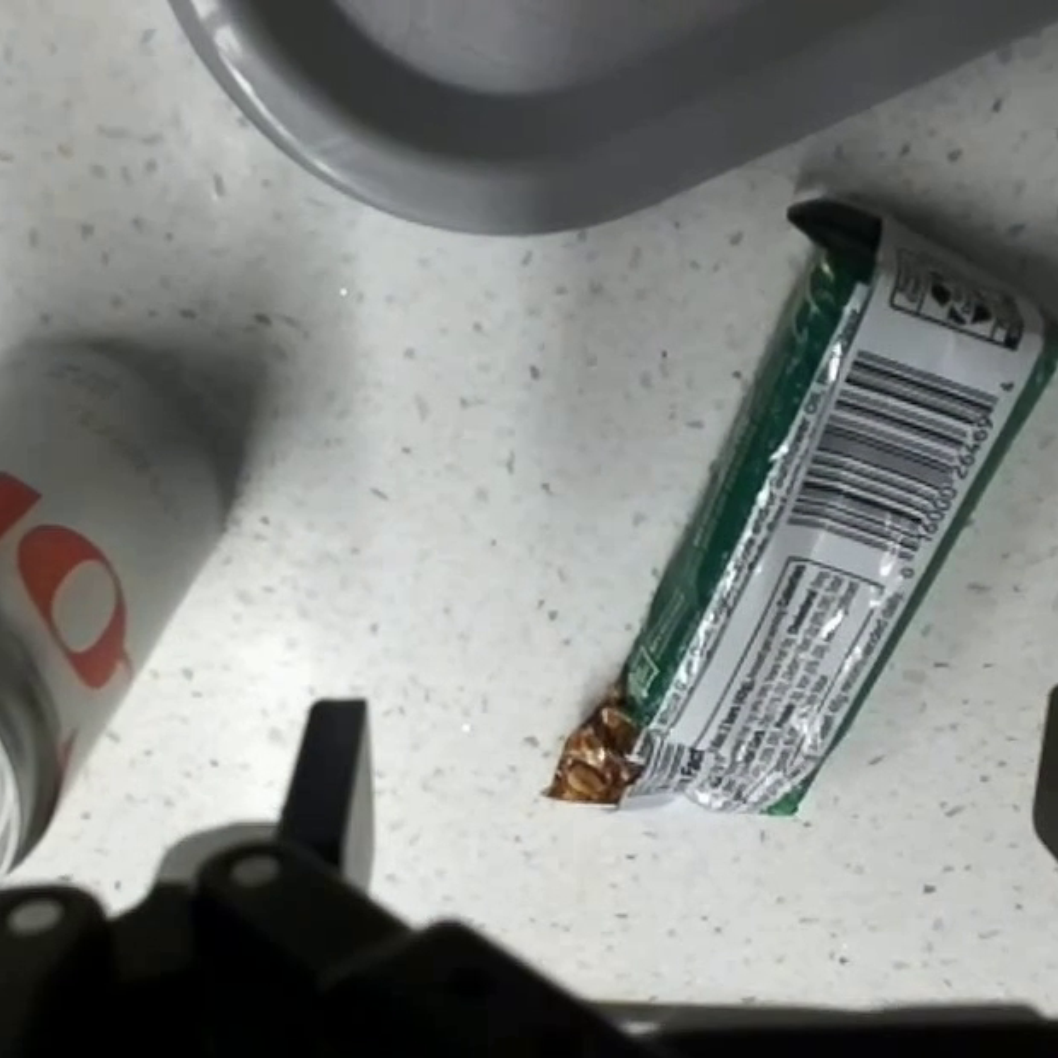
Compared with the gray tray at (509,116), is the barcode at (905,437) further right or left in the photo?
right

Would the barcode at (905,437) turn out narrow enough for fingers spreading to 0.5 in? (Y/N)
N

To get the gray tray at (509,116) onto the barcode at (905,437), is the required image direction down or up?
down

